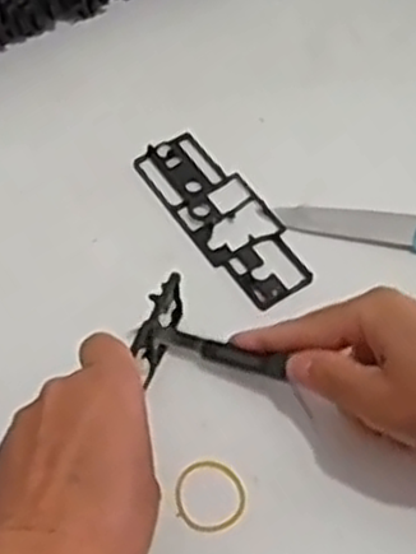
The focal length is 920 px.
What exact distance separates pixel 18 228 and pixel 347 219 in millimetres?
181

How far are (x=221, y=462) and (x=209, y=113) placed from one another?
216mm

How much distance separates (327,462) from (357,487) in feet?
0.057

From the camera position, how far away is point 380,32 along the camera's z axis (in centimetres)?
57.5

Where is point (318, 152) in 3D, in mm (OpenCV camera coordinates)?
(63, -72, 524)

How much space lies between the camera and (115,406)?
36.4cm

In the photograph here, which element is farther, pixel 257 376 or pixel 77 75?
pixel 77 75

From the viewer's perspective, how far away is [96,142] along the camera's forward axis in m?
0.537

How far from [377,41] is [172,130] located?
145 mm

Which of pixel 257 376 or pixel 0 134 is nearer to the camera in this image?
pixel 257 376

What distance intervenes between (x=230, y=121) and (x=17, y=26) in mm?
153

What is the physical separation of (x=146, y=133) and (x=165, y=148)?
0.75 inches

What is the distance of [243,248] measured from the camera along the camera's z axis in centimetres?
49.1

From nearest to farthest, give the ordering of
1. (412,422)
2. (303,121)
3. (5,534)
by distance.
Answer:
(5,534) → (412,422) → (303,121)

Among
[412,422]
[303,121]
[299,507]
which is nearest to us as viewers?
[412,422]

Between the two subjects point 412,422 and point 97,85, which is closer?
point 412,422

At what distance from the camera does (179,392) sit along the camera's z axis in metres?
0.445

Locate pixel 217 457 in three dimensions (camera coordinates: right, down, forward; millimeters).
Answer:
(4, 83, 431)

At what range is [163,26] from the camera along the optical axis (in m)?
0.596

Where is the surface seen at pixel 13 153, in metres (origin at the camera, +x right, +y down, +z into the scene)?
(-0.114, -0.072, 0.537)

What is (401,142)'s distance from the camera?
52.6 centimetres

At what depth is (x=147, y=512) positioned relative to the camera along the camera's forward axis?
1.153 ft

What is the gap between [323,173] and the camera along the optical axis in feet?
1.695
